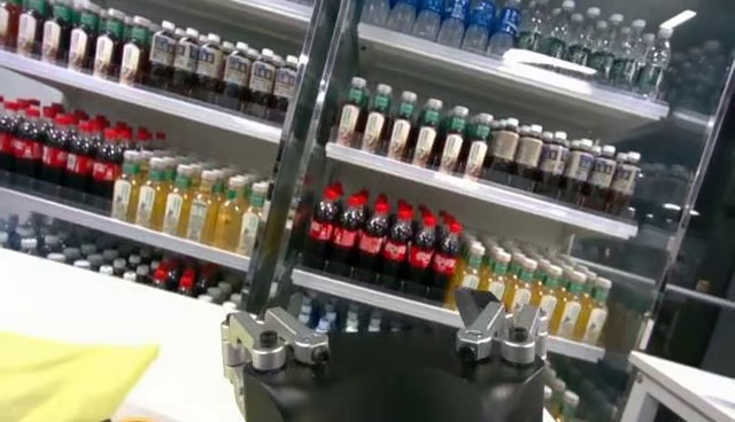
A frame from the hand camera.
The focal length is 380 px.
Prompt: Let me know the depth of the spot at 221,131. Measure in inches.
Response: Estimated at 52.1 in.

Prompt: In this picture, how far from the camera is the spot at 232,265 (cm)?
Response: I'd say 102.3 cm.

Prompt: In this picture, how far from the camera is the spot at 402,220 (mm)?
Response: Depth: 1056 mm.

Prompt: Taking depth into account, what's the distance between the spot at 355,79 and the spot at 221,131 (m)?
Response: Just about 0.574 m.

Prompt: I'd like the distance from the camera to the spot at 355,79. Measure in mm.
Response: The depth is 1018 mm.

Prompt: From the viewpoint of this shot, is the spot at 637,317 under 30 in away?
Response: No

